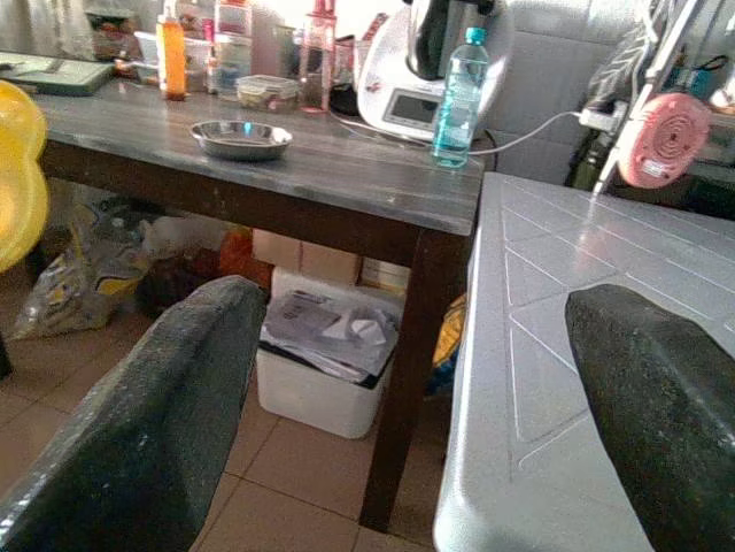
- measured distance the appliance near (x=403, y=81) to the spot at (x=279, y=405): 78.9cm.
- camera range to the spot at (x=708, y=87): 87.8cm.
- the appliance near (x=403, y=81) z-depth: 94.3cm.
